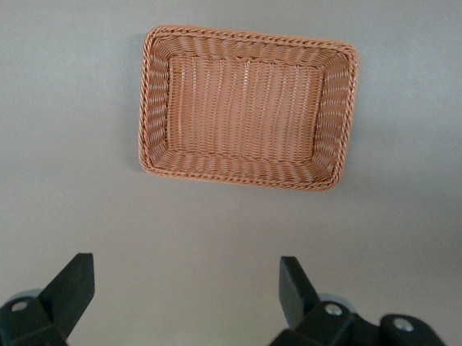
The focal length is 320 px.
What is the lateral distance, with direction, from the gripper tips to the brown wicker basket near column 241, row 107, in mm? Leave out the unit. Use signs: + is right.

+72

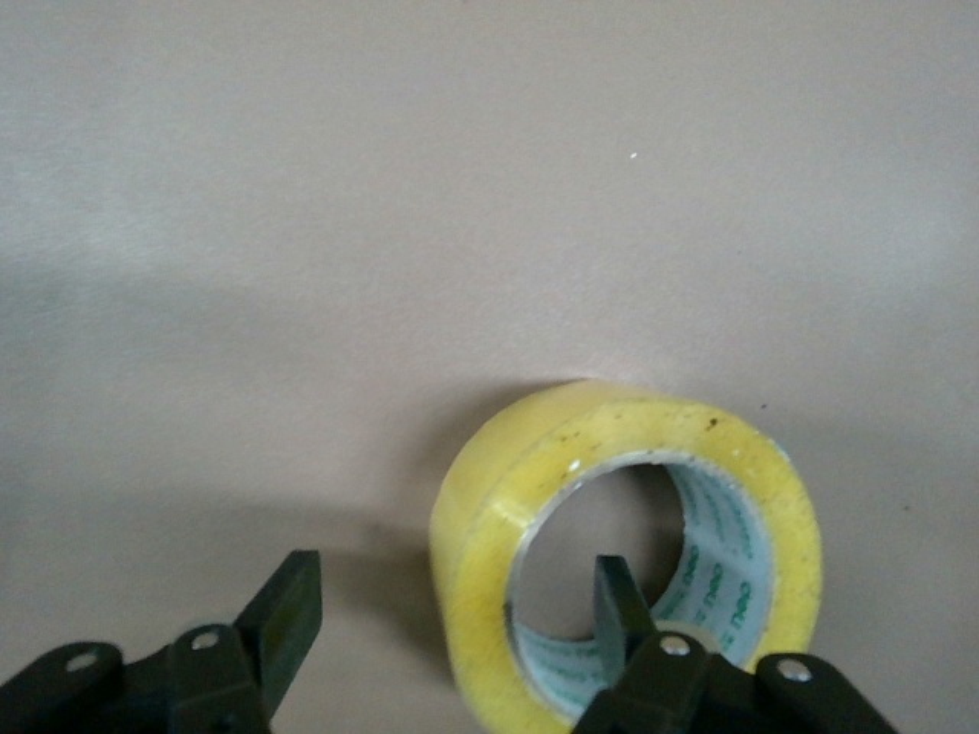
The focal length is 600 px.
What is the lateral distance, with direction, from the gripper tips to the tape near column 745, row 581, in mm? Leave out the unit. Count right as positive.

+86

